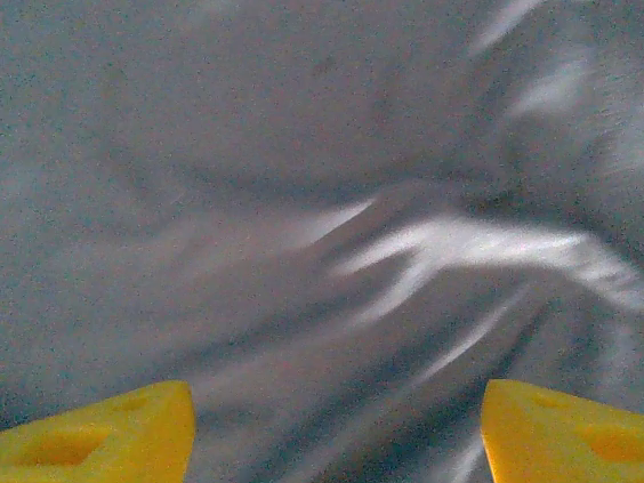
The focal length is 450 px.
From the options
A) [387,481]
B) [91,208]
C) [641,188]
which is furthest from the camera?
[91,208]

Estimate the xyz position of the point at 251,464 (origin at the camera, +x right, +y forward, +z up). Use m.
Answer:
(-0.034, 0.216, -0.107)

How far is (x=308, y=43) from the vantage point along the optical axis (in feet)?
0.68

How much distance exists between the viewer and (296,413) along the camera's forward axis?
21.1cm

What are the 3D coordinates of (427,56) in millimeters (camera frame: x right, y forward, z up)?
(47, 198, 83)

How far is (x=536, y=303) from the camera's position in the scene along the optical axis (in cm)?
19.2

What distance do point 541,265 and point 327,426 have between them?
0.12m

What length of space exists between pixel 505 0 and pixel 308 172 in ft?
0.38

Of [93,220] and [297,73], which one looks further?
[93,220]

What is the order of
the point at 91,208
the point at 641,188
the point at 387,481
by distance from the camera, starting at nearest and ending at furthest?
the point at 641,188
the point at 387,481
the point at 91,208

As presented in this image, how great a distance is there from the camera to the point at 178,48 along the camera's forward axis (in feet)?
0.72

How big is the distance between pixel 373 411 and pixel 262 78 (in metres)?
0.16

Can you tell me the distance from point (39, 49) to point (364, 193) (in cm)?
18.6

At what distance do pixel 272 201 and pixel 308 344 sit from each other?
2.72 inches

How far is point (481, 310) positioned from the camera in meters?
0.20

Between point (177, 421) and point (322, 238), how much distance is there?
0.13 m

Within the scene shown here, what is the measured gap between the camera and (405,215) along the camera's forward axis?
0.658ft

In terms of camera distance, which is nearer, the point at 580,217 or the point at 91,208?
the point at 580,217

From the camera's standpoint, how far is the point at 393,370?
203mm

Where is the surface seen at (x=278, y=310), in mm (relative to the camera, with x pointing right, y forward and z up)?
(-21, 212, -32)

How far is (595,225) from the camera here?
0.19 meters

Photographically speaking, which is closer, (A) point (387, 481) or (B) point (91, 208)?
(A) point (387, 481)

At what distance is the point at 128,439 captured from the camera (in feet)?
0.22
